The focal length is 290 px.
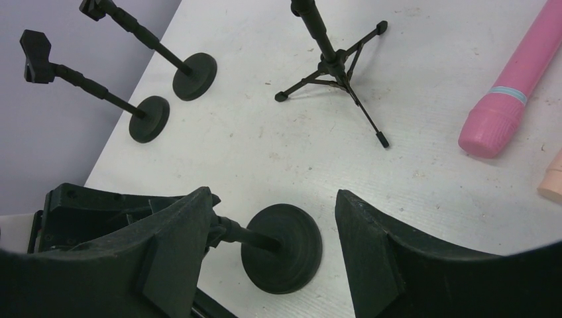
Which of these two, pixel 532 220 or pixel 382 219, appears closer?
pixel 382 219

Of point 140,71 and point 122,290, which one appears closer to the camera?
point 122,290

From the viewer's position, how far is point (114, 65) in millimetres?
709

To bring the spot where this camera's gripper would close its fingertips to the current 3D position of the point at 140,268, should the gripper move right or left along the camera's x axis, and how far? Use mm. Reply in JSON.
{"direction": "left", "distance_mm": 32}

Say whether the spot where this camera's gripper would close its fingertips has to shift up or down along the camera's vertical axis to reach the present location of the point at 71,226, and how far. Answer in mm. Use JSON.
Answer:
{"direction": "down", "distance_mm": 33}

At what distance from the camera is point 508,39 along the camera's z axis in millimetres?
345

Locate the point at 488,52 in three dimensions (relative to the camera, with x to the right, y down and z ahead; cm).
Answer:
(25.9, -13.1, 35.1)

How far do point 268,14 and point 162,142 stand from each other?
0.334m

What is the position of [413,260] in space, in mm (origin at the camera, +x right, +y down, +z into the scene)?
(31, 23, 65)

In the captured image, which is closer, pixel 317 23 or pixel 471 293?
pixel 471 293

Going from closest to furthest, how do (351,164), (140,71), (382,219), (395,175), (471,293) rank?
(471,293)
(382,219)
(395,175)
(351,164)
(140,71)

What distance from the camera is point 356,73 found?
429mm

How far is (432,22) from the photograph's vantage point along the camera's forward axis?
0.400 m

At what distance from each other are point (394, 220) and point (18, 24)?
0.760 meters

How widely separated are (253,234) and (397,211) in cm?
17.0

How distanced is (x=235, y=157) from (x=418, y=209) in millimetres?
286

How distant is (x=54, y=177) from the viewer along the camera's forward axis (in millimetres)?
661

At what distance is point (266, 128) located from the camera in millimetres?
472

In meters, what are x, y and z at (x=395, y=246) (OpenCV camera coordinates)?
(0.031, 0.023, 0.077)

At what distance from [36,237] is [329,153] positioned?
0.323m

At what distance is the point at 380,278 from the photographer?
85mm

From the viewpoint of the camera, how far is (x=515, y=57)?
0.308 m

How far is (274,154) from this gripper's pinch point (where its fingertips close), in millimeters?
299

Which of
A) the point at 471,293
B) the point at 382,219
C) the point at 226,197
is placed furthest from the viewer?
the point at 226,197

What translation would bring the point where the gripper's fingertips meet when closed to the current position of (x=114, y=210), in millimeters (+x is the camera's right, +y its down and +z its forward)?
(-126, 23, 76)

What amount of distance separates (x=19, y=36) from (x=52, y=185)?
320 millimetres

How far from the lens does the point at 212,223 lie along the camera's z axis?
0.747ft
